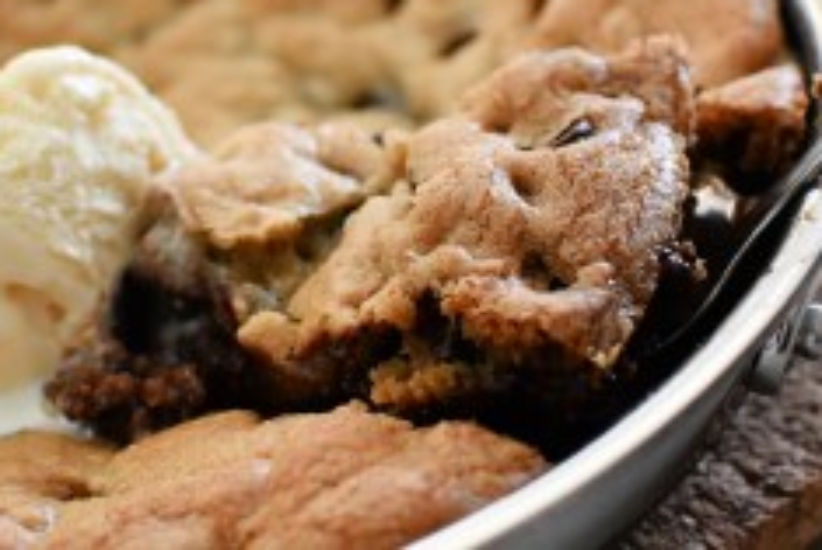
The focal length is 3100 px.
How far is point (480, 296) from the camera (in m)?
0.365
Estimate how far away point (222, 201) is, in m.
0.400
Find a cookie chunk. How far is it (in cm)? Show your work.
Pixel: (407, 257)
Edge pixels: (57, 376), (687, 159)
Size in pixels = √((687 - 57)² + (376 - 159)²) = 666 px
True size ≈ 8.2 cm
Depth = focal length · true size / size in pixels = 3100 · 8.2 / 666 = 38.2 cm
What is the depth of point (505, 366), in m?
0.366
